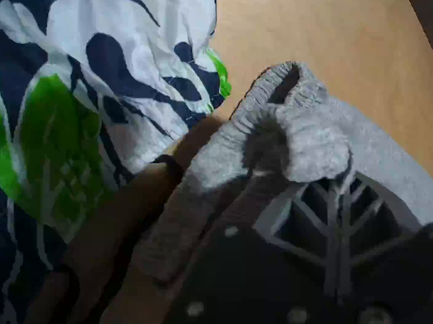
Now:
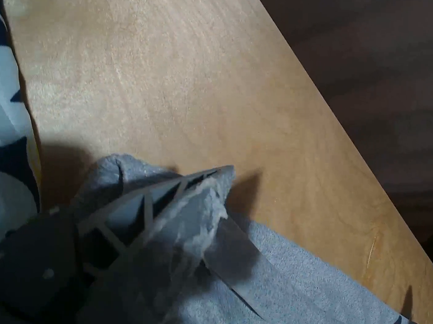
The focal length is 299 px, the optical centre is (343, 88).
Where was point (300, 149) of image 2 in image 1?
[393, 41]
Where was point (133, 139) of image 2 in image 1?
out of view
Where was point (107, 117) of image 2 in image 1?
out of view
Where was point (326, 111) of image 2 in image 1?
[412, 13]
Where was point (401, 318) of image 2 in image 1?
out of view
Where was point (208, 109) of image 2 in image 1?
out of view
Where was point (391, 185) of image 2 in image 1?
out of view
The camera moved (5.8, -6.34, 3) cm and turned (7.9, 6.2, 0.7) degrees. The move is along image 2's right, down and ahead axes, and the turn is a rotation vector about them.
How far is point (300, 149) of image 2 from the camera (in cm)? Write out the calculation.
In image 1: (393, 41)
Lens distortion: small
With the camera's turn undone = (393, 41) rotated by (-7.9, -6.2, -0.7) degrees = (359, 83)
Disparity in y = 83 - 149 = -66 px
Pixels from centre = 83 - 88 = -5 px
Depth = (focal length × move down - pixels from centre × move ahead) / disparity = (299 × (-6.34) - (-5) × 3) / (-66) = (-1895.66 - (-15)) / (-66) = -1880.66 / (-66) = 28.5 cm
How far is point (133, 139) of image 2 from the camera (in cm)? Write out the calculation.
In image 1: out of view, so can't triangulate
Depth ≈ 16.6 cm
